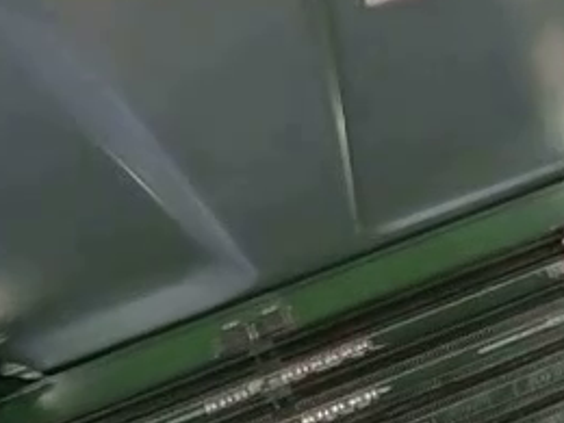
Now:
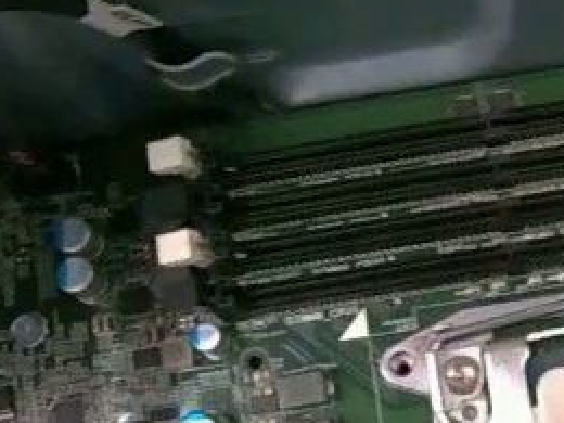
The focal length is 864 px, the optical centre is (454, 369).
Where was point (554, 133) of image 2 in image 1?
[331, 349]
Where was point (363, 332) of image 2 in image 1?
out of view
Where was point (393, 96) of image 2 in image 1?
[150, 341]
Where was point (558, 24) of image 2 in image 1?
[306, 247]
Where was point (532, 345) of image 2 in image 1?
out of view
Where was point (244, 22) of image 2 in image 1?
out of view
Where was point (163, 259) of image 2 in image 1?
out of view
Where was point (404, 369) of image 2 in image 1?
out of view
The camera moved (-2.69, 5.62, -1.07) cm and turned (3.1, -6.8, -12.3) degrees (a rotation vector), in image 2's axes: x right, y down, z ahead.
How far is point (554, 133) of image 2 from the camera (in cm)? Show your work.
In image 1: (331, 349)
Lens distortion: small
Corrected for the turn = (331, 349) rotated by (-3.1, 6.8, 12.3) degrees = (436, 381)
Shift in y = 381 - 133 = 248 px
Pixels from centre = 381 - 369 = 12 px
Depth = (focal length * move down - pixels from centre * move ahead) / shift = (864 * 5.62 - 12 * (-1.07)) / 248 = (4855.68 - (-12.84)) / 248 = 4868.52 / 248 = 19.6 cm
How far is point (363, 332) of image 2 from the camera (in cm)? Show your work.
In image 1: out of view, so can't triangulate
Depth: about 19.3 cm
